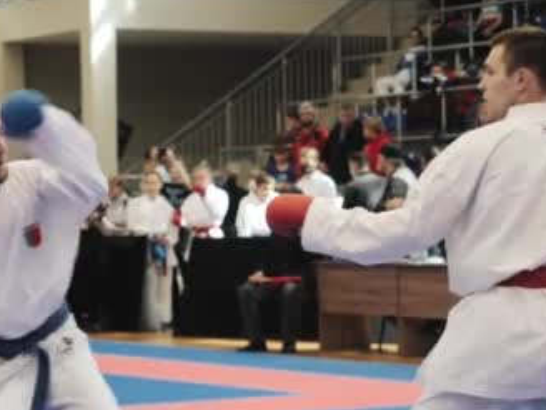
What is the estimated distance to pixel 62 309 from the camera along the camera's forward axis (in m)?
5.35

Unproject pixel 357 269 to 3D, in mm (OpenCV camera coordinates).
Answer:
(784, 598, 15403)

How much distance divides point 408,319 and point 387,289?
0.35m

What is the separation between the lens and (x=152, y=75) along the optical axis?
28107 millimetres

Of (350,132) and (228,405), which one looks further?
(350,132)

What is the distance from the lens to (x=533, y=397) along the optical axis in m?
5.12

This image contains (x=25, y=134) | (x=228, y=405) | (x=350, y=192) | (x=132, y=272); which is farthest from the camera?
(x=132, y=272)

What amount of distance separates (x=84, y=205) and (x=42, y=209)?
21 cm

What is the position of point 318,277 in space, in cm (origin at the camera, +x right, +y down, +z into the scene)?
(44, 70, 1595)

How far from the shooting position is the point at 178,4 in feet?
76.9

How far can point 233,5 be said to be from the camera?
23.8 meters

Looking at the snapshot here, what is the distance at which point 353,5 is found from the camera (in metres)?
24.4

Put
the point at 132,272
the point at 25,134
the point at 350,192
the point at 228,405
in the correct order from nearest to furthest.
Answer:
the point at 25,134
the point at 228,405
the point at 350,192
the point at 132,272

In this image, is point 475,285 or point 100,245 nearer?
point 475,285

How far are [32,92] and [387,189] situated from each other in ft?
33.5

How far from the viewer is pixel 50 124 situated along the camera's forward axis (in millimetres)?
4782

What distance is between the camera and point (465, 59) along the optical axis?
22179mm

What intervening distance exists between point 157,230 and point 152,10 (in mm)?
5584

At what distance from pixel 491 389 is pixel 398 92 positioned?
1718cm

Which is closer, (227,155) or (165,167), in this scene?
(165,167)

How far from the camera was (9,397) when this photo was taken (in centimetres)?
508

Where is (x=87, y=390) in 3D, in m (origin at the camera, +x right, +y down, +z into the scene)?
(-0.57, 0.57, 5.06)

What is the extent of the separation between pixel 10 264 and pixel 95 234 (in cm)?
1382
